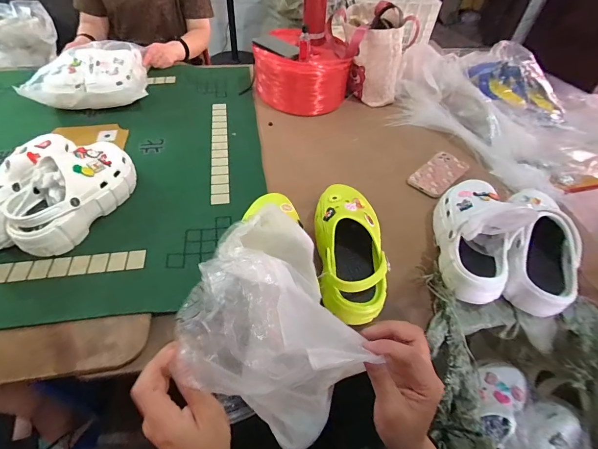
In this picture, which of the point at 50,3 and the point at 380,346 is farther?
the point at 50,3

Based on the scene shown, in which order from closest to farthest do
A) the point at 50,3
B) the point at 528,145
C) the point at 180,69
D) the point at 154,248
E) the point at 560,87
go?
the point at 154,248 < the point at 528,145 < the point at 180,69 < the point at 50,3 < the point at 560,87

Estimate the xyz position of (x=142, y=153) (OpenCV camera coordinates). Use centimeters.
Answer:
(-35.5, -16.1, 73.8)

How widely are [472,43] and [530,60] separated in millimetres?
1724

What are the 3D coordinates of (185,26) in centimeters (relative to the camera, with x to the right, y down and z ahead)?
(-38.0, -66.4, 109.5)

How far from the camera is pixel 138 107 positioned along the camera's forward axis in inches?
34.25

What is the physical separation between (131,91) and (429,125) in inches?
30.18

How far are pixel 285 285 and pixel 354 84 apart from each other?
76.6 centimetres

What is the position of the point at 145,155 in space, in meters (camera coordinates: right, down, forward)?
(-0.344, -0.155, 0.732)

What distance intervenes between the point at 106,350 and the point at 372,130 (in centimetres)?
71.3

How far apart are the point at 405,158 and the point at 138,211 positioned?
591 mm

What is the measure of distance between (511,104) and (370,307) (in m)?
0.676

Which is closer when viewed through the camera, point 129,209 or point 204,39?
point 129,209

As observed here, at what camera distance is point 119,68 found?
823 mm

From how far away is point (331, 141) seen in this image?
820 mm

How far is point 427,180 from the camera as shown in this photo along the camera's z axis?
72.5 cm

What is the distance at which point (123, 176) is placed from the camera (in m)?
0.631

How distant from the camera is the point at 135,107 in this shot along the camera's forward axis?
2.862 feet

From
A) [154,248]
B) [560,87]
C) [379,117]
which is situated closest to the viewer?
[154,248]

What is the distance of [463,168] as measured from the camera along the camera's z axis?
0.748 metres

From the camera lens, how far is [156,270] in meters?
0.560

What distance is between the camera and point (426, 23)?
72.92 inches
